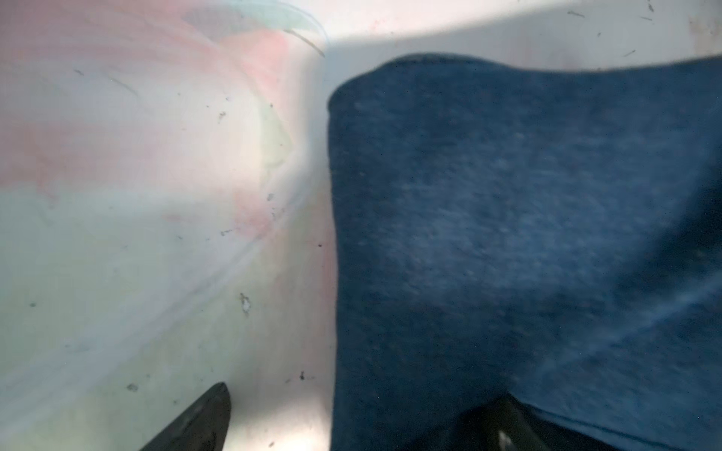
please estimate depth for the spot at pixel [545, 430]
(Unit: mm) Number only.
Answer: 67
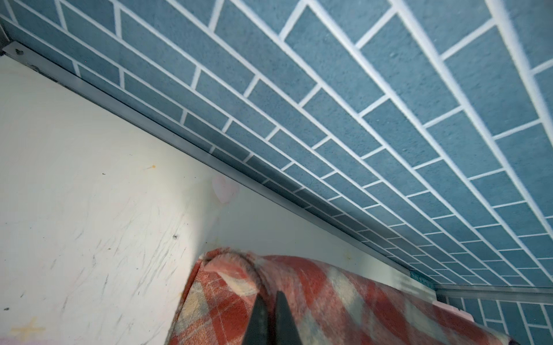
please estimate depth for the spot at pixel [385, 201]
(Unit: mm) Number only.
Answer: 368
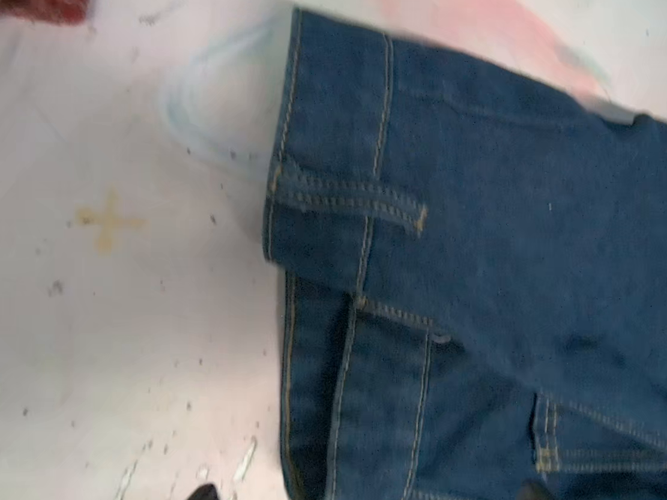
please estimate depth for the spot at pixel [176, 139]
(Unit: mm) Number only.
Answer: 180
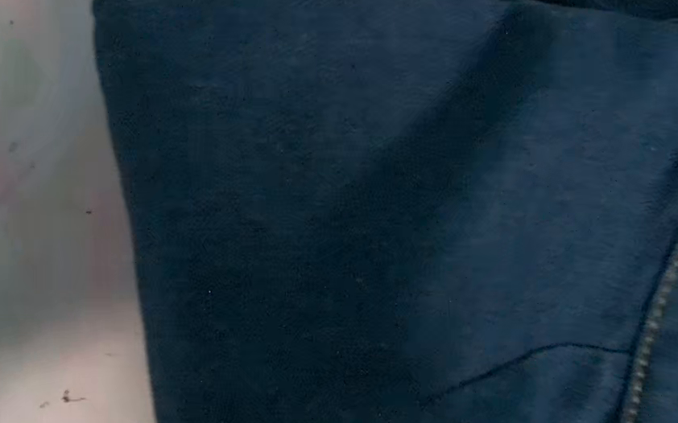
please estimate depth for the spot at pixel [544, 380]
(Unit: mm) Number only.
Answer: 151
